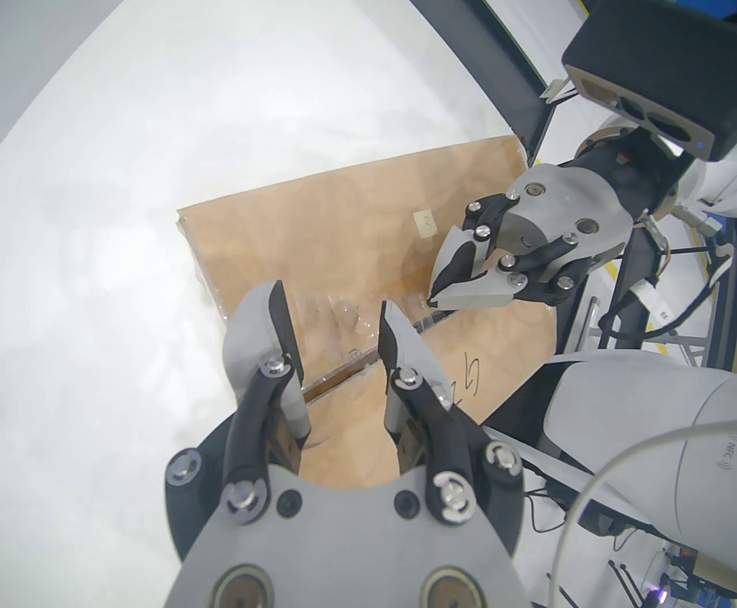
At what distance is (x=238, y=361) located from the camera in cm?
9.2

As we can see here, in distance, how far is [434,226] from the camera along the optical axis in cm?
21.1

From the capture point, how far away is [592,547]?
5.639 ft

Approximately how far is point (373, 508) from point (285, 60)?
435 mm

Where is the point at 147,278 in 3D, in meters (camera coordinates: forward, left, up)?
(0.266, 0.202, 0.030)

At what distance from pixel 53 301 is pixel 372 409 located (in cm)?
29.8

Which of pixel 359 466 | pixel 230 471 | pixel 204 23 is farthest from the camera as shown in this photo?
pixel 204 23

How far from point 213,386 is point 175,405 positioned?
41mm

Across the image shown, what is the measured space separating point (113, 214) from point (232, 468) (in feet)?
0.987

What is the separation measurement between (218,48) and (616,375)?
0.661 m

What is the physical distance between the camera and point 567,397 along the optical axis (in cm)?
42.9

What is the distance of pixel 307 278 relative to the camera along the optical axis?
0.543 feet

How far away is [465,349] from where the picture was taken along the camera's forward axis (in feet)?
0.762

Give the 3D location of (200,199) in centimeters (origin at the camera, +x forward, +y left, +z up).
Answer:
(28.3, 15.9, 11.4)

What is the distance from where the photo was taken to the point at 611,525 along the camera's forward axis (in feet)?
4.397

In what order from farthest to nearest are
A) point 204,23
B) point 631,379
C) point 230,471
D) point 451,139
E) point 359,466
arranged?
point 451,139 → point 631,379 → point 204,23 → point 359,466 → point 230,471

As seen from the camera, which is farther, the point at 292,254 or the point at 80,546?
the point at 80,546

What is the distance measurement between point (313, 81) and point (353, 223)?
0.279 metres

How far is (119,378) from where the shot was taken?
258 millimetres

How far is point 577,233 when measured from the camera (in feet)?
0.487

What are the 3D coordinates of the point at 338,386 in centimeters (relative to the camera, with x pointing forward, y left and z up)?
(17.2, 0.9, -4.8)

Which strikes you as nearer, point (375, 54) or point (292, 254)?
point (292, 254)

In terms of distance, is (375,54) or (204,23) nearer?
(204,23)
